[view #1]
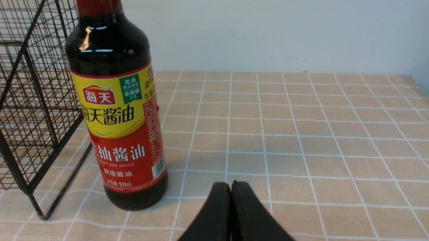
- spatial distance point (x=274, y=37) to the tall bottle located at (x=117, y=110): 38.2 centimetres
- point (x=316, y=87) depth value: 52.3 centimetres
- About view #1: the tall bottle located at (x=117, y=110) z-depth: 22.6 centimetres
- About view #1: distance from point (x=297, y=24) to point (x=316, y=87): 11.3 centimetres
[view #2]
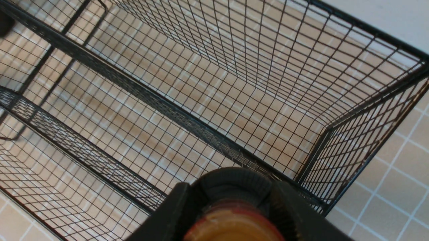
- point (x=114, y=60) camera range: 42.3 centimetres
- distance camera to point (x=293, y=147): 38.3 centimetres
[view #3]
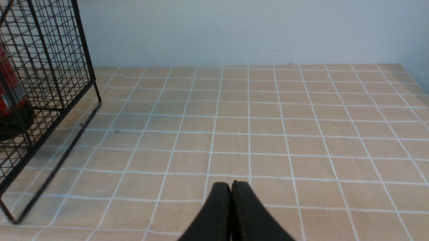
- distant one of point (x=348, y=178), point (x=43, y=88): point (x=43, y=88)
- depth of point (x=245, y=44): 54.6 centimetres
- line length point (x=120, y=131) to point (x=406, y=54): 52.0 centimetres
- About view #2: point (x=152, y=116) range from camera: 40.4 centimetres
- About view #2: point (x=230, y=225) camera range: 8.5 centimetres
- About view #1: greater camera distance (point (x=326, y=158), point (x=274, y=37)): point (x=274, y=37)
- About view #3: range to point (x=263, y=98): 47.2 centimetres
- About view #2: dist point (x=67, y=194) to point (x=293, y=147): 29.7 centimetres
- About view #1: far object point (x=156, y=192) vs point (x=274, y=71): point (x=274, y=71)
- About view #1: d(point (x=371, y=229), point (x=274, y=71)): 34.8 centimetres
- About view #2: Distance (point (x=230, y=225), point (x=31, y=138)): 41.9 centimetres
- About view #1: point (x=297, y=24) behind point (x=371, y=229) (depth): 23.0 centimetres
